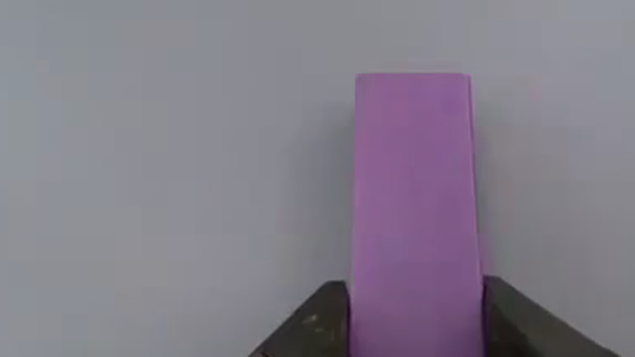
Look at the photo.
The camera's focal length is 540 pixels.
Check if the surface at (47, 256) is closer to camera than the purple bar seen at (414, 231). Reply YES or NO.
NO.
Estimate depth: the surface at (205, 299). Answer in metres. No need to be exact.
0.12 metres.
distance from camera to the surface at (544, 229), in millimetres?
121 millimetres.
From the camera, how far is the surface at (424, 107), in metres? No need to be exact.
0.11 metres.
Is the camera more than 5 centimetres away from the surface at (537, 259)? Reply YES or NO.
YES.
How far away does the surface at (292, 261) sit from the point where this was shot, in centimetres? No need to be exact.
12 centimetres.
